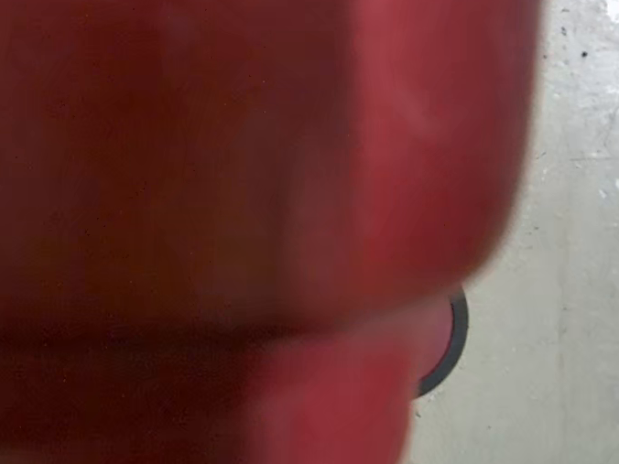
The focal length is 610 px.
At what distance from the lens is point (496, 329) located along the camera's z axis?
0.269m

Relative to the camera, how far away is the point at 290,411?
48 millimetres

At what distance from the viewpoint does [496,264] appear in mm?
264

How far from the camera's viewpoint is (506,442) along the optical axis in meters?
0.279

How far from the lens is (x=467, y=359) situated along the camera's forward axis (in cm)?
27.3

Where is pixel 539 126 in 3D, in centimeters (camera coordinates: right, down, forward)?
(8.0, -3.9, 25.0)

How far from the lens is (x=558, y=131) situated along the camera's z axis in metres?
0.251

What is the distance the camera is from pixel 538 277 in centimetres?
26.4

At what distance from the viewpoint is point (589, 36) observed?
24.2 cm

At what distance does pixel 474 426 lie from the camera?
0.913 feet
